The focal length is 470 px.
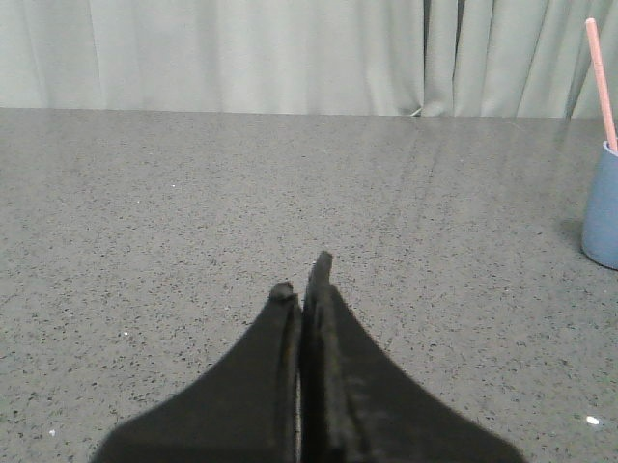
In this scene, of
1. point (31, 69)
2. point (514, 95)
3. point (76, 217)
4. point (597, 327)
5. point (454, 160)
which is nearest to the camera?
point (597, 327)

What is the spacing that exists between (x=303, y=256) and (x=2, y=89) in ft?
2.002

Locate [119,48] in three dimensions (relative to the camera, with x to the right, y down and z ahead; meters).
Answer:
(-0.291, -0.246, 0.727)

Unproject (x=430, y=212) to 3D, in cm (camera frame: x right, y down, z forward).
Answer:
(13.1, 0.3, 51.8)

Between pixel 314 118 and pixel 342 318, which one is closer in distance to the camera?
pixel 342 318

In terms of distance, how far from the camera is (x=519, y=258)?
17.52 inches

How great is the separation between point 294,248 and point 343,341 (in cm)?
35.5

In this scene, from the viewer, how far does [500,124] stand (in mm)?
809

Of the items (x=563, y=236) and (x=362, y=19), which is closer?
(x=563, y=236)

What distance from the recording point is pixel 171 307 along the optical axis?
14.30 inches

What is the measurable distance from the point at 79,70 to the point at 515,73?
27.99 inches

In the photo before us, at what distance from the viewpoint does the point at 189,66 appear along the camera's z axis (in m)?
0.754

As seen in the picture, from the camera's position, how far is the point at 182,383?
0.986ft

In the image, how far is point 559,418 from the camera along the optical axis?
292 millimetres

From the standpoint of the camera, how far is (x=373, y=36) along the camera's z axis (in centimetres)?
76.3

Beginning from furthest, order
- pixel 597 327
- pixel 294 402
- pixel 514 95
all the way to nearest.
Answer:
pixel 514 95 → pixel 597 327 → pixel 294 402

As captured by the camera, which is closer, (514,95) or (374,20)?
(374,20)

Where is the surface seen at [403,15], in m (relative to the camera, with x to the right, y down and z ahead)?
(0.146, -0.304, 0.744)

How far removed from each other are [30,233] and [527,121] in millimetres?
770

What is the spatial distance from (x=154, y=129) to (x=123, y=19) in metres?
0.170

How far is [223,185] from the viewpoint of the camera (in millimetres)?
553

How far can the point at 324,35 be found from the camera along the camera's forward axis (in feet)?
2.467

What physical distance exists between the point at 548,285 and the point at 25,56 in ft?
2.516
